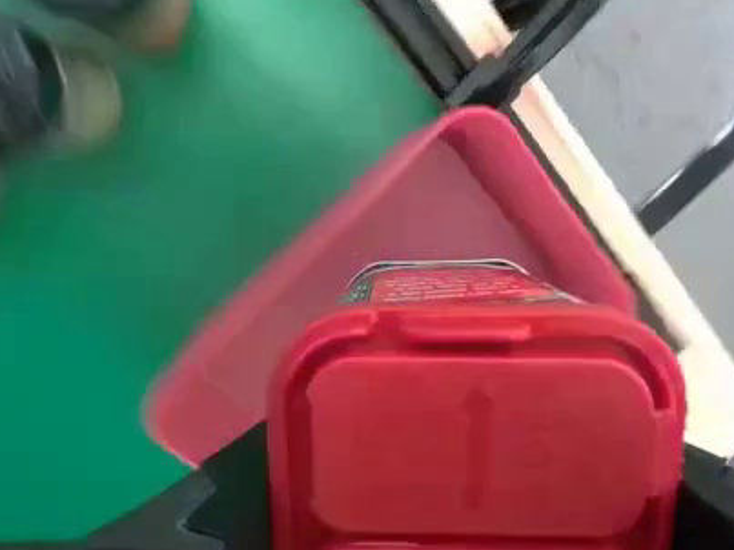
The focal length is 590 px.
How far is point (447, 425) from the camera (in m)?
0.068
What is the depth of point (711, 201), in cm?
110.1
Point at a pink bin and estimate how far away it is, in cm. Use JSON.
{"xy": [458, 201], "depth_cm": 29.5}
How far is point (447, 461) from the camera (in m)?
0.068
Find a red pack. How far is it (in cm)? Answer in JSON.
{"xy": [478, 401], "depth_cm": 6.8}
